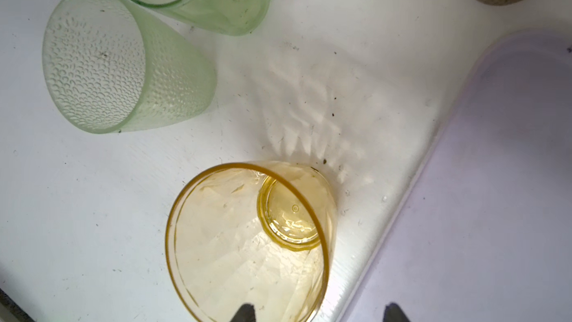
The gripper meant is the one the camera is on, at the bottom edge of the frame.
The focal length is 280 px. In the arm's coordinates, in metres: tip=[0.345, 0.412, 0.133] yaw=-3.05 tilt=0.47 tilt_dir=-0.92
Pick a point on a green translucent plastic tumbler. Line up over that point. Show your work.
Green translucent plastic tumbler: pixel (154, 78)
Going straight down, the gripper lands at: (332, 278)
Error right in the image ~ -0.101 m
Error up in the image ~ 0.088 m
Image right, in the arm's axes = (cos(yaw), sin(yaw)) = (cos(-3.05), sin(-3.05)) = (-0.996, -0.091)
Image up, in the arm's axes = (-sin(yaw), cos(yaw)) = (0.091, -0.996)
Move = error right * image right + error up * image up = -0.101 * (-0.996, -0.091) + 0.088 * (0.091, -0.996) = (0.109, -0.078) m
New position = tip + move = (0.345, 0.412) + (0.109, -0.078) = (0.454, 0.334) m
Length of the move = sqrt(0.109**2 + (-0.078)**2) = 0.134 m
Lined up before the move (within 0.02 m)? 0.134 >= 0.02, so no
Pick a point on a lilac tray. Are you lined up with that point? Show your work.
Lilac tray: pixel (542, 260)
Going straight down, the gripper lands at: (332, 278)
Error right in the image ~ 0.120 m
Error up in the image ~ -0.016 m (as if seen from straight overhead; perspective puts the point's pixel above the landing spot)
Image right, in the arm's axes = (cos(yaw), sin(yaw)) = (cos(-3.05), sin(-3.05)) = (-0.996, -0.091)
Image up, in the arm's axes = (-sin(yaw), cos(yaw)) = (0.091, -0.996)
Move = error right * image right + error up * image up = 0.120 * (-0.996, -0.091) + (-0.016) * (0.091, -0.996) = (-0.121, 0.005) m
New position = tip + move = (0.345, 0.412) + (-0.121, 0.005) = (0.224, 0.417) m
Length of the move = sqrt((-0.121)**2 + 0.005**2) = 0.121 m
Lined up (within 0.02 m)? 0.121 >= 0.02, so no
